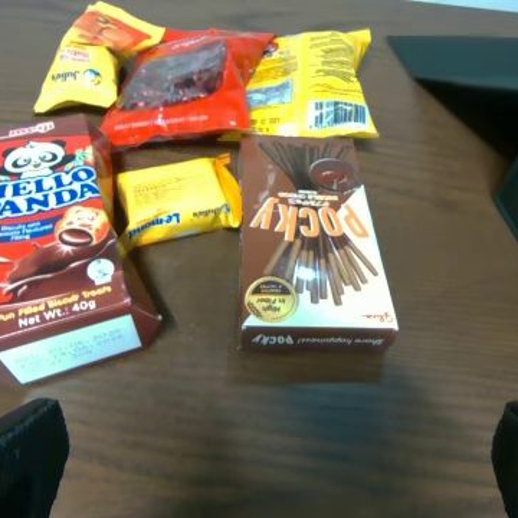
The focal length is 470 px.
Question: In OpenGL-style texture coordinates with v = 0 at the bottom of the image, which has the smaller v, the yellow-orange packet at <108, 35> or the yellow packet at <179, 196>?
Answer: the yellow packet

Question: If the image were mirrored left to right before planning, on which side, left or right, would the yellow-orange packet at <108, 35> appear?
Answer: right

